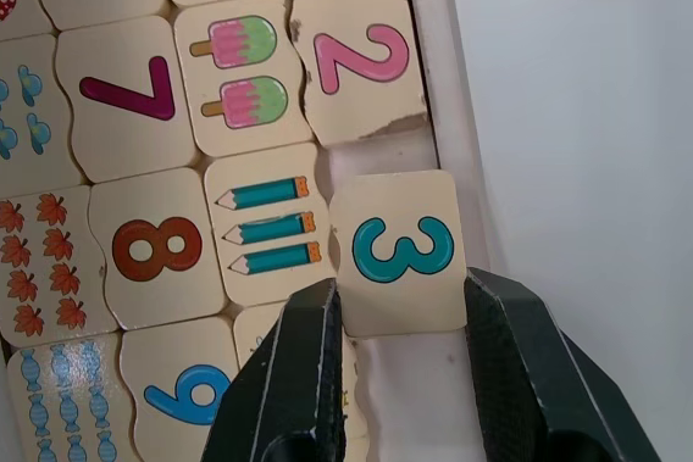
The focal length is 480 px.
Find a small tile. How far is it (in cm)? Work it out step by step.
Position in the image: (358, 27)
Edge pixels: (306, 72), (417, 52)
Size in pixels = √((417 − 306)² + (72 − 52)²) = 113 px
Real size ≈ 2.6 cm
Depth = focal length × real size / size in pixels = 480 × 2.6 / 113 = 11.0 cm
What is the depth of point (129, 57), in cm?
11.1
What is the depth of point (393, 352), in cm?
11.7
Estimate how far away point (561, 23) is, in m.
0.113
